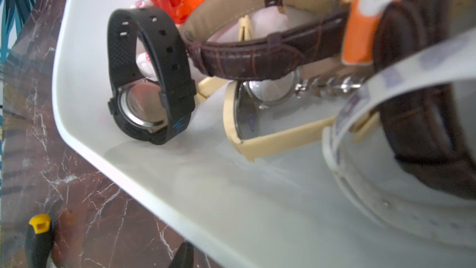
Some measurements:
Relative to the black watch @ (151, 107), the black-and-yellow screwdriver @ (40, 235) in camera depth is farther.
The vertical direction in the picture that takes the black watch @ (151, 107) to the black-and-yellow screwdriver @ (40, 235) is down.
For the black-and-yellow screwdriver @ (40, 235) to get to the black watch @ (151, 107), it must be dragged across the image to the right.
